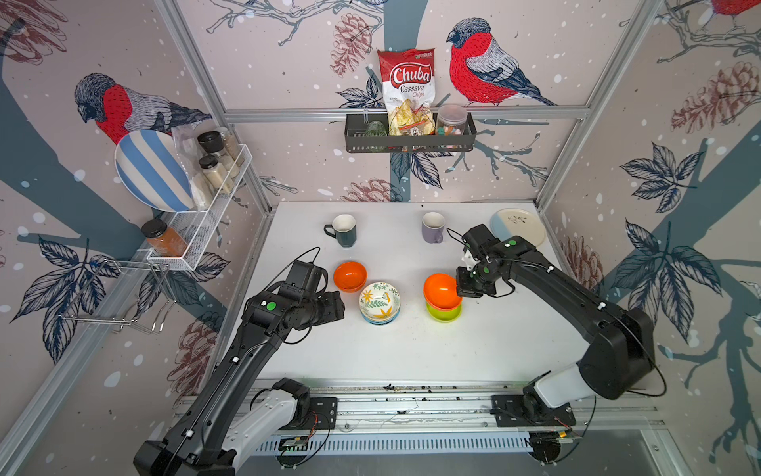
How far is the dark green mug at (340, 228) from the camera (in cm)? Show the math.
Real size ≈ 10.6 cm
Edges: (340, 214), (340, 243)
Size in the image = 243 - 214 = 29 px
Focal length ≈ 290 px
Distance = focal length * real size / size in the image = 290 * 10.6 / 29 = 106.0 cm
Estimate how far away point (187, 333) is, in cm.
80.4
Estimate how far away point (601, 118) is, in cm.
93.2
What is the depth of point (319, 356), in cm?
84.6
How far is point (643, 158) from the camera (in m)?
0.766
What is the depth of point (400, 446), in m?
0.705
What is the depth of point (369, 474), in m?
0.667
